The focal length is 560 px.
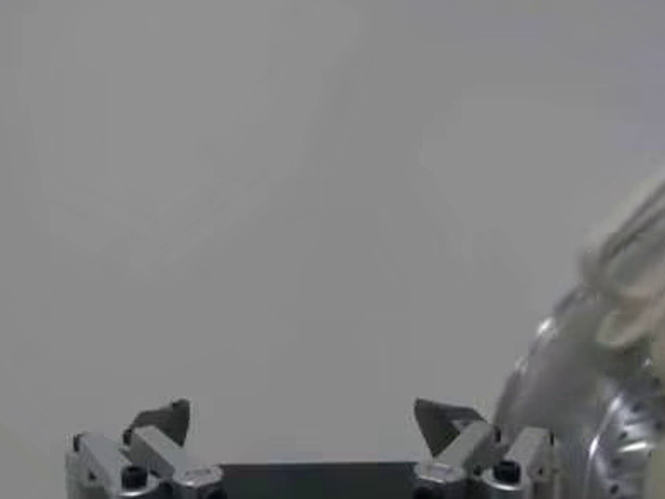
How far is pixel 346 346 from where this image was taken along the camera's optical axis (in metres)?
0.631

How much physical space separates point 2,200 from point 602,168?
2.217 feet

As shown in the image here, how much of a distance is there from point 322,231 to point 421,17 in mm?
256

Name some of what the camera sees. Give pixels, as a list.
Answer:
- steamer wall (575, 453)

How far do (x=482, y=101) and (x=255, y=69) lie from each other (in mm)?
252

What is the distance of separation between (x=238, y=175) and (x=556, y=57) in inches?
14.35

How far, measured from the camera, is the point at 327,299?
0.632 meters

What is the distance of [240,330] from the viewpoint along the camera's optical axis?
629 mm

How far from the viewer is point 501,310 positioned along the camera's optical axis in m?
0.634

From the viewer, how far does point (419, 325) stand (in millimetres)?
633

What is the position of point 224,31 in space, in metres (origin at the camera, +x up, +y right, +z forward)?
(0.246, -0.123, 0.638)

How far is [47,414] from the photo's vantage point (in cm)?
62.2

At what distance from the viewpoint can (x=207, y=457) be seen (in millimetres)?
625

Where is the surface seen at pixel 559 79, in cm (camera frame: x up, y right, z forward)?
(18.0, 24.0, 63.6)

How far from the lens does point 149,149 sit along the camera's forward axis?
0.632 meters
